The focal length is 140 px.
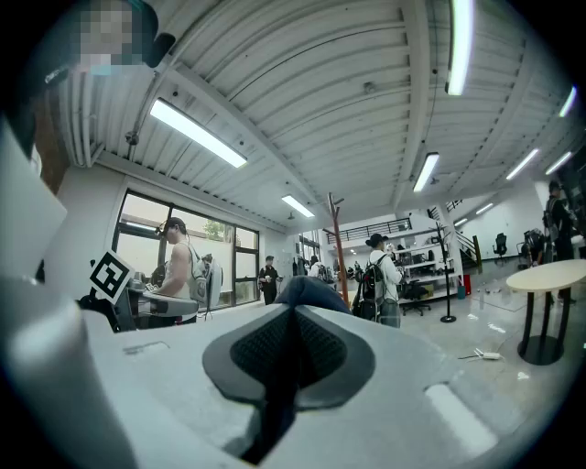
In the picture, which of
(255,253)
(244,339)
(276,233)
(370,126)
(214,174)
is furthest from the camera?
(276,233)

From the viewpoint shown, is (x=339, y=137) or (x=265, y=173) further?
(x=265, y=173)

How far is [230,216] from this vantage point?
3194mm

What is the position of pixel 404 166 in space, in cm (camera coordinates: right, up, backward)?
(193.9, 128.6, -195.8)

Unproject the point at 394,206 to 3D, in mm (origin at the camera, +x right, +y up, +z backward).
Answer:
(2788, 884, -3433)

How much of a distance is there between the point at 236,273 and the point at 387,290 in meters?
3.336

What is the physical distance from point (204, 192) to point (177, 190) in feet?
1.881

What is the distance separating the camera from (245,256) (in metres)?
3.737

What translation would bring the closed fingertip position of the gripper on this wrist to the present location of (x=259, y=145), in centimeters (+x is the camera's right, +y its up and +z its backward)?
(-44.5, 117.1, -135.5)

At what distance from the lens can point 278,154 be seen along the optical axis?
1752 mm

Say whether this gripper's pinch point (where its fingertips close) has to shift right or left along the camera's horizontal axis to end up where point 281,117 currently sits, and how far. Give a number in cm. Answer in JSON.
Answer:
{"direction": "left", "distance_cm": 16.9}

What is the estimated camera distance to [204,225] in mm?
2833

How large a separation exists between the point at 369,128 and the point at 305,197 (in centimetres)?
192.5

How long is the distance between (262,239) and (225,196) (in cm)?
176.7

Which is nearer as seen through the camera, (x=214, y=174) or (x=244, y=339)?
(x=244, y=339)

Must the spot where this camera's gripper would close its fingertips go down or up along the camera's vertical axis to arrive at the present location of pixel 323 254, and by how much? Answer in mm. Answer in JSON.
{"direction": "down", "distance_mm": 721}

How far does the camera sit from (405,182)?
225.5 cm

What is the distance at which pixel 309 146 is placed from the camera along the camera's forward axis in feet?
5.664

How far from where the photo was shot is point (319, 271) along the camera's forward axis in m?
3.177

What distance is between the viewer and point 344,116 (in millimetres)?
1275

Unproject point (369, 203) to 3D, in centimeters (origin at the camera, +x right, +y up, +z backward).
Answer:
(203.7, 94.2, -355.8)

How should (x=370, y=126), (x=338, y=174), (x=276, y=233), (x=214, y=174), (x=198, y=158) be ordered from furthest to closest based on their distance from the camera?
1. (x=276, y=233)
2. (x=338, y=174)
3. (x=214, y=174)
4. (x=198, y=158)
5. (x=370, y=126)

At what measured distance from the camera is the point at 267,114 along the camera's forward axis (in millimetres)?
1229

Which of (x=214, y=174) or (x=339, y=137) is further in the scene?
(x=214, y=174)

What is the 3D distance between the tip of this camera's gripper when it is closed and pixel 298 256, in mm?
5257

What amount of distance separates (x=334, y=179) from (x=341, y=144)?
0.838 m

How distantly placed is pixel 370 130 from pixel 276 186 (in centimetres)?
186.9
